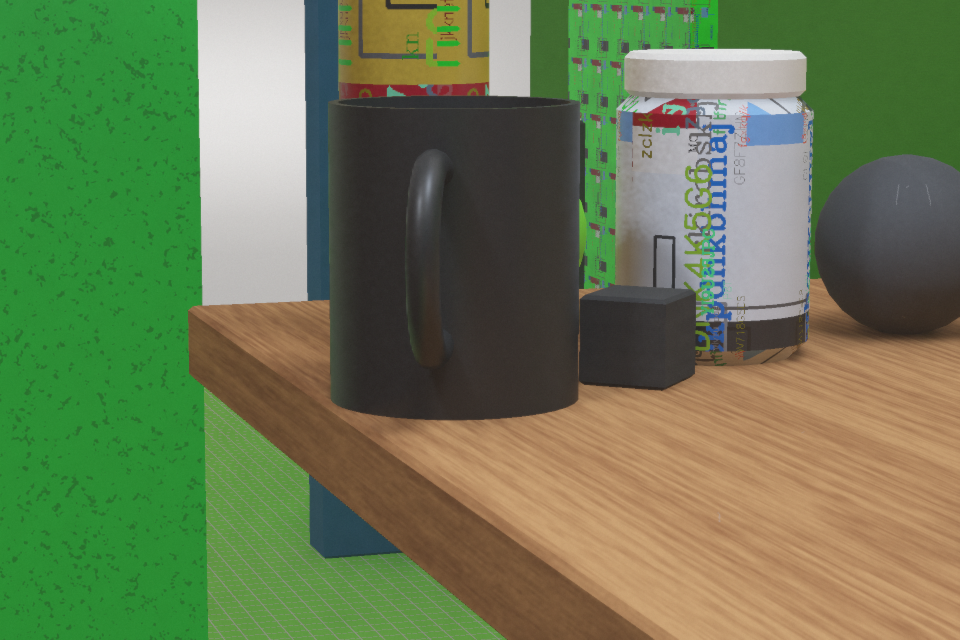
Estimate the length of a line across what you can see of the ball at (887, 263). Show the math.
Actual span ~ 6.4 cm
Endpoints: (887, 157), (887, 332)
Apparent span = 332 - 157 = 175 px
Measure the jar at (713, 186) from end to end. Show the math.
Actual span ~ 10.7 cm
Endpoints: (712, 365), (715, 49)
Apparent span = sqrt((715 - 712)**2 + (365 - 49)**2) = 316 px
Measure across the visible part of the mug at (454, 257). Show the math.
Actual span ~ 7.7 cm
Endpoints: (329, 257), (578, 257)
Apparent span = 578 - 329 = 249 px
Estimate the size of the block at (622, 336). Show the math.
Actual span ~ 4.0 cm
Endpoints: (579, 335), (695, 339)
Apparent span = sqrt((695 - 579)**2 + (339 - 335)**2) = 116 px
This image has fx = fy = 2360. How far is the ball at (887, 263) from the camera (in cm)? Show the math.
Distance = focal length * actual span / apparent span = 2360 * 6.4 / 175 = 86.3 cm
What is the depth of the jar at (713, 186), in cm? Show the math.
Distance = focal length * actual span / apparent span = 2360 * 10.7 / 316 = 79.9 cm
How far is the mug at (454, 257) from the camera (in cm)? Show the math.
Distance = focal length * actual span / apparent span = 2360 * 7.7 / 249 = 73.0 cm
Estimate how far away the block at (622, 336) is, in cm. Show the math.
Distance = focal length * actual span / apparent span = 2360 * 4.0 / 116 = 81.4 cm
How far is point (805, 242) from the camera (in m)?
0.815
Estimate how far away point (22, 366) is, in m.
2.285
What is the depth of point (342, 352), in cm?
72.8
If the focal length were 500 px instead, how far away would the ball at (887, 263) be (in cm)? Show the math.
Distance = focal length * actual span / apparent span = 500 * 6.4 / 175 = 18.3 cm
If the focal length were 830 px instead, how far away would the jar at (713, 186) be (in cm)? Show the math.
Distance = focal length * actual span / apparent span = 830 * 10.7 / 316 = 28.1 cm
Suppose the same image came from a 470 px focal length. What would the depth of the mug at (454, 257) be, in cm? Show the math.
Distance = focal length * actual span / apparent span = 470 * 7.7 / 249 = 14.5 cm
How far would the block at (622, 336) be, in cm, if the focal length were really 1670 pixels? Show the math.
Distance = focal length * actual span / apparent span = 1670 * 4.0 / 116 = 57.6 cm
